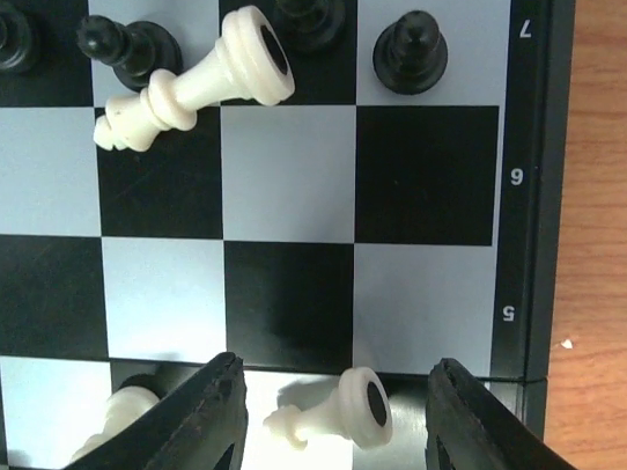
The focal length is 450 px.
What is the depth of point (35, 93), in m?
0.109
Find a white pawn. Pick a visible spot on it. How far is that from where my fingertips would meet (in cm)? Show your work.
Where the fingertips would meet: at (342, 375), depth: about 9.6 cm
White pawn: at (354, 413), depth: about 9.7 cm
Ahead = object depth - fingertip depth = 9.7 - 9.6 = 0.1 cm
Right of the fingertips: about 0.3 cm
Down from the fingertips: about 0.9 cm
Straight-line distance = sqrt(ahead^2 + right^2 + down^2) = sqrt(0.1^2 + 0.3^2 + 0.9^2) = 1.0 cm
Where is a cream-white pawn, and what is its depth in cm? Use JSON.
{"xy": [131, 402], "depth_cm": 11.1}
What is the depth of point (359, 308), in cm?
10.8
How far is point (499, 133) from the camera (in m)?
0.100
